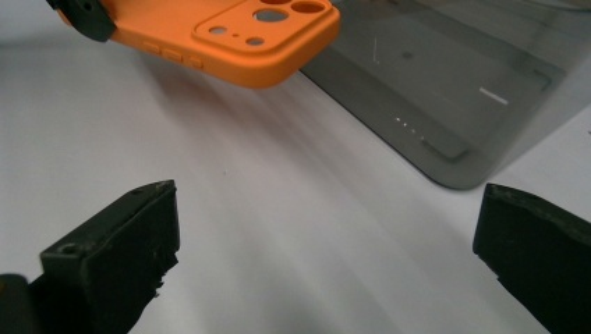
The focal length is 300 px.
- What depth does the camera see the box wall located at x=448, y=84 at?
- 223 mm
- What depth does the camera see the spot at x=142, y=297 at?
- 68 mm
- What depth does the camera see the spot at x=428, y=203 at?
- 163 mm
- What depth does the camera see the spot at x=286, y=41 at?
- 127 mm
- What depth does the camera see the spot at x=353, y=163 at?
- 182 mm
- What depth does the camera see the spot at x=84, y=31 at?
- 140 mm
